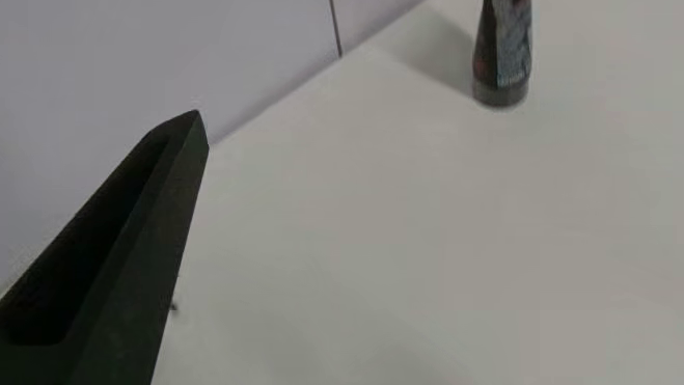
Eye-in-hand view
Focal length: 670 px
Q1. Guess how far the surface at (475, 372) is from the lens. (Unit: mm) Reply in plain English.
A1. The depth of the surface at (475, 372) is 430mm.

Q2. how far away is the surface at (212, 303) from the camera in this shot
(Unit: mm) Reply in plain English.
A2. Along the camera's viewing axis, the surface at (212, 303) is 491mm out.

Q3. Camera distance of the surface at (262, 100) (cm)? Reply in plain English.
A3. From where the picture was taken, the surface at (262, 100) is about 59.2cm away.

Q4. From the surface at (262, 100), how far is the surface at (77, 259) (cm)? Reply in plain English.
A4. The 3D distance between the surface at (262, 100) and the surface at (77, 259) comes to 51.1cm.

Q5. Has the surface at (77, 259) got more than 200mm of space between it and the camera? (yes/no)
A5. No.

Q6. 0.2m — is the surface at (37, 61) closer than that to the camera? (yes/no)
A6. No.

